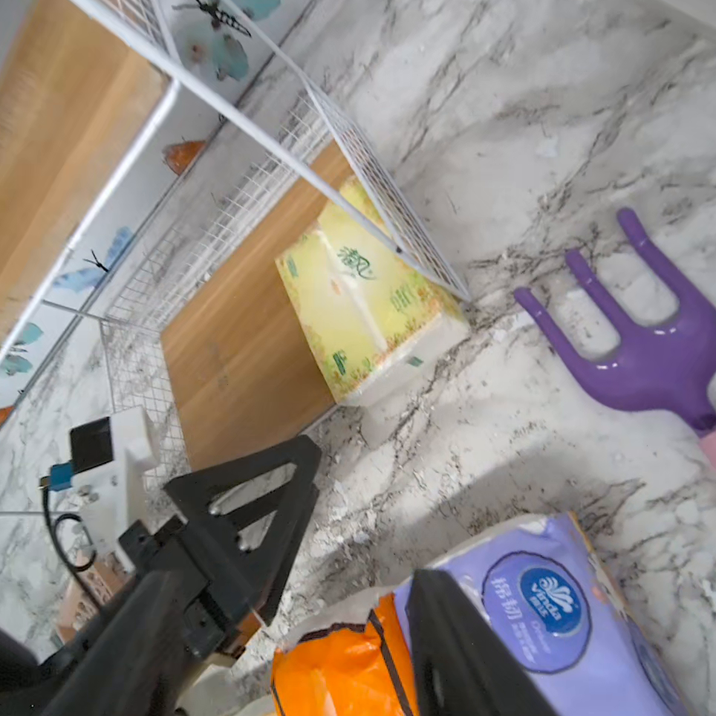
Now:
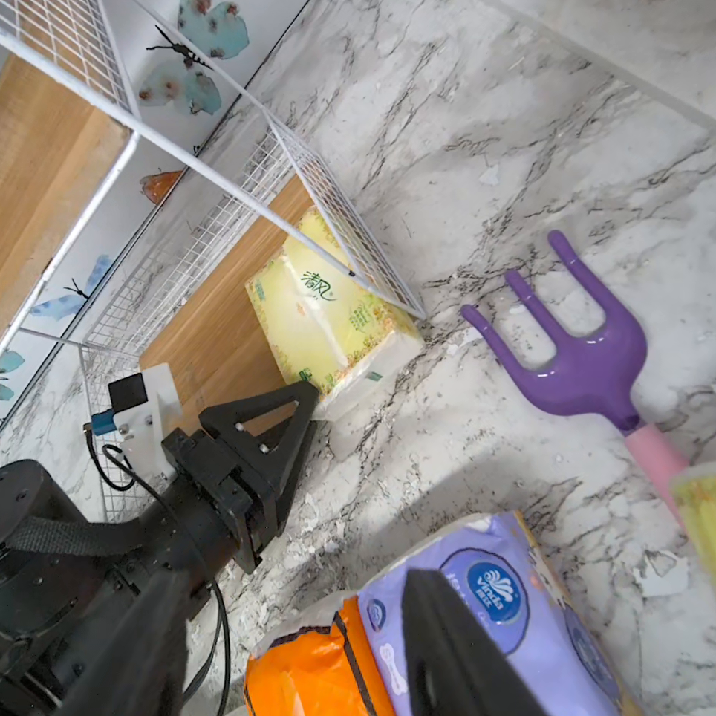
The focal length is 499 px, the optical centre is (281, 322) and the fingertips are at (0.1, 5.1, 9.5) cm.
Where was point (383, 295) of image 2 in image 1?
[428, 274]
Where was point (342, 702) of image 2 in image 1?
[377, 705]
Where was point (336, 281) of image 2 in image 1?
[376, 257]
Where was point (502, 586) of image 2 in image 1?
[560, 595]
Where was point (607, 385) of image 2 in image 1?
[679, 379]
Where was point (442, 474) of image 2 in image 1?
[485, 467]
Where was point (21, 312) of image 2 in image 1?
[44, 283]
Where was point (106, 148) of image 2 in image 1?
[142, 98]
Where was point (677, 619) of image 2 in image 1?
out of view
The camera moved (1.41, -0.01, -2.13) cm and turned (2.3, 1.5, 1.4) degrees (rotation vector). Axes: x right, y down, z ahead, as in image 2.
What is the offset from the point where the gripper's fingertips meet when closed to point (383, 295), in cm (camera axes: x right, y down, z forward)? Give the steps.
Match in image 1: (428, 274)
Lens distortion: small
With the camera's turn undone = (428, 274) rotated by (-2.3, -1.5, -1.4) degrees = (413, 291)
Shift in x = 413 − 383 = 30 px
Pixels from centre = 413 − 281 = 132 px
Depth = (focal length × move right − pixels from centre × move ahead) / shift = (499 × 1.41 − 132 × (-2.13)) / 30 = (703.59 − (-281.16)) / 30 = 984.75 / 30 = 32.8 cm
Right of the camera = (x − centre x) × depth / focal length = (383 − 281) × 32.8 / 499 = 6.7 cm
Down from the camera = (y − centre y) × depth / focal length = (295 − 322) × 32.8 / 499 = -1.8 cm
Offset = (right, down, depth) − fingertips = (6.7, -1.8, 32.8) − (0.1, 5.1, 9.5) = (6.6, -6.9, 23.3) cm
Between the fingers? no
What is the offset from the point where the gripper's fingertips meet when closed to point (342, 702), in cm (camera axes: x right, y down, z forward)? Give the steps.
Match in image 1: (377, 705)
Lens distortion: small
With the camera's turn undone = (377, 705) rotated by (-2.3, -1.5, -1.4) degrees = (376, 733)
Shift in x = 376 − 342 = 34 px
Pixels from centre = 376 − 281 = 95 px
Depth = (focal length × move right − pixels from centre × move ahead) / shift = (499 × 1.41 − 95 × (-2.13)) / 34 = (703.59 − (-202.35)) / 34 = 905.94 / 34 = 26.6 cm
Right of the camera ≈ 3.2 cm
Down from the camera ≈ 19.0 cm
Offset = (right, down, depth) − fingertips = (3.2, 19.0, 26.6) − (0.1, 5.1, 9.5) = (3.1, 13.9, 17.1) cm
Between the fingers? no
